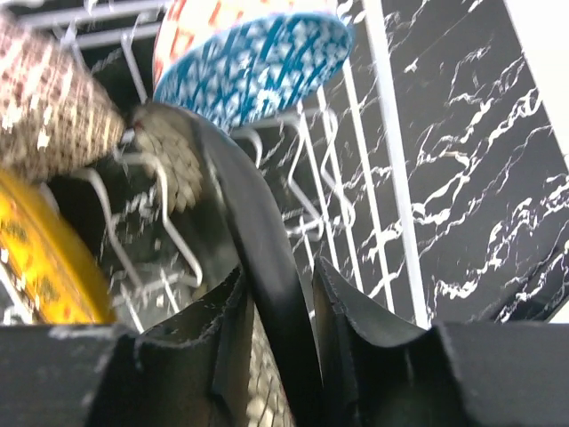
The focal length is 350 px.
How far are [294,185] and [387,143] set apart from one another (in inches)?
4.07

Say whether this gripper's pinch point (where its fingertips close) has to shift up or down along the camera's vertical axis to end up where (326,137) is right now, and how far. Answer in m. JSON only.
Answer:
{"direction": "up", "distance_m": 0.091}

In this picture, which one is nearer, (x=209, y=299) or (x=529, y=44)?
(x=209, y=299)

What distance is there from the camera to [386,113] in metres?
0.330

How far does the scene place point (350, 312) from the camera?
85mm

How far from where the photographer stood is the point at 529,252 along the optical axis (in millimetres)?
446

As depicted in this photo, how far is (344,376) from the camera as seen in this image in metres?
0.062

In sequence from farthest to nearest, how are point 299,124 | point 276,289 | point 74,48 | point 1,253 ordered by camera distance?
point 299,124 > point 74,48 > point 1,253 > point 276,289

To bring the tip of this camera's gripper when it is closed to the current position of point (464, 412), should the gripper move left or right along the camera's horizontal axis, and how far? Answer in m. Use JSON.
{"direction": "right", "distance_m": 0.017}

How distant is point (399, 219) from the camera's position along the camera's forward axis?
361 mm

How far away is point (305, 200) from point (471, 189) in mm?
203

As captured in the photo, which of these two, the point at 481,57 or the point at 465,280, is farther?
the point at 465,280

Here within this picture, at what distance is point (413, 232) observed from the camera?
0.372 m

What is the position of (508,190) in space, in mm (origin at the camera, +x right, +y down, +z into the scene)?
(262, -31, 410)

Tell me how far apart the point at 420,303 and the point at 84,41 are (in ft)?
1.305

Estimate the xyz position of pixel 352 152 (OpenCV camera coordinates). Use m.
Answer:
(0.060, -0.061, 0.326)

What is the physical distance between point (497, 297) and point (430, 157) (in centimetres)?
22.1

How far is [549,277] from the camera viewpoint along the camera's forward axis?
47.2 cm

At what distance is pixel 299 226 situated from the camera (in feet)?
1.056

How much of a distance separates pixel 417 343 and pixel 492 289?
475 mm

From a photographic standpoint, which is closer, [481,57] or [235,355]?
[235,355]

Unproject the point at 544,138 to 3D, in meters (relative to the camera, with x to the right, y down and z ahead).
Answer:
(0.309, -0.095, 0.414)

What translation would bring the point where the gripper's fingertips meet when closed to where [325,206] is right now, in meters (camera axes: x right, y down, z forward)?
(0.037, -0.029, 0.179)

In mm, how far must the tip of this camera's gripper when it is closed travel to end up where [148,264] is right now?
174

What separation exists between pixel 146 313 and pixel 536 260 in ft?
1.565

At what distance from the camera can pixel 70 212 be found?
0.254 m

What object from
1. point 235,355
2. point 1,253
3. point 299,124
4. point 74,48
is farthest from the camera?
point 299,124
